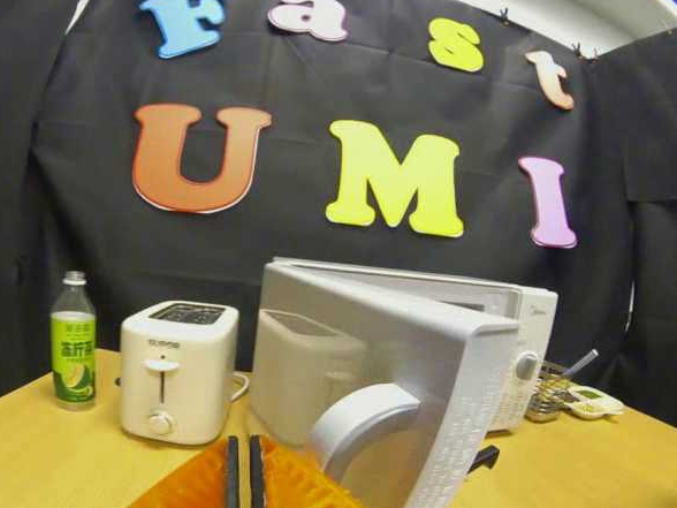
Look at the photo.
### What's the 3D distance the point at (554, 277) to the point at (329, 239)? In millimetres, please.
Roughly 661 millimetres in a straight line.

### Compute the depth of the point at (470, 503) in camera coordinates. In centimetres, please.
Estimated at 29.3 centimetres.

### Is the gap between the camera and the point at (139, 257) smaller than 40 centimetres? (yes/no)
no

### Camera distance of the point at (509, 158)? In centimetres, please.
Somewhere near 94.0 centimetres.

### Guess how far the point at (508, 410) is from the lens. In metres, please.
It's 0.461 metres away.

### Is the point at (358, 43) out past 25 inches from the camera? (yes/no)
yes

